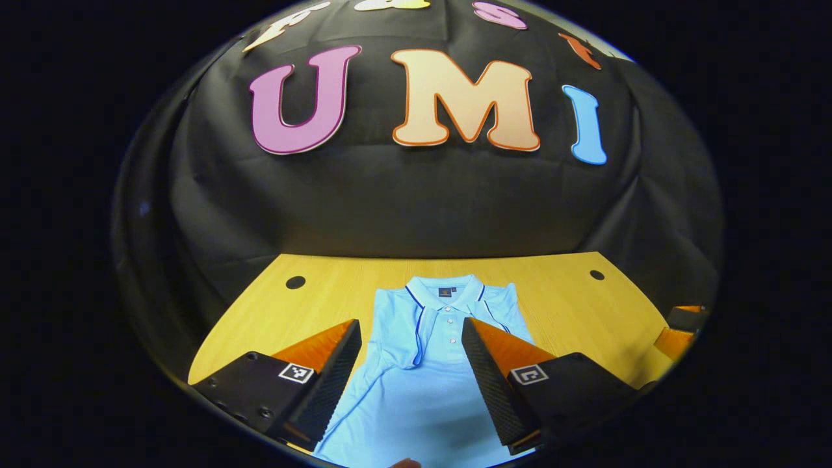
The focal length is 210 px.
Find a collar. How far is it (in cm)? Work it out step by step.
Pixel: (420, 283)
Edge pixels: (411, 294), (484, 291)
Size in the image = √((484 − 411)² + (294 − 291)²) = 73 px
Real size ≈ 15.1 cm
Distance = focal length × real size ÷ size in the image = 210 × 15.1 ÷ 73 = 43.4 cm
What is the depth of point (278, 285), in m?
0.423
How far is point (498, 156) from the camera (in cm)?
38.6
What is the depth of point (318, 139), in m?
0.351
